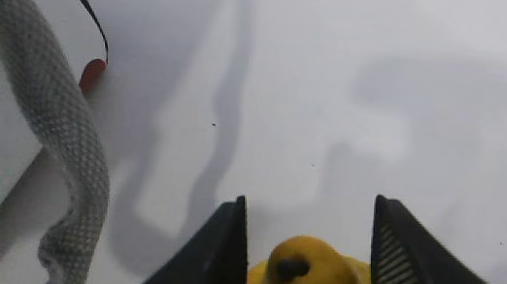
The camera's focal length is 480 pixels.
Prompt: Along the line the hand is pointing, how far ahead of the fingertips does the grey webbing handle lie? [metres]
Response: Roughly 0.024 metres ahead of the tips.

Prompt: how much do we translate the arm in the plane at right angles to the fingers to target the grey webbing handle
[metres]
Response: Correction is 0.069 metres left and 0.028 metres up.

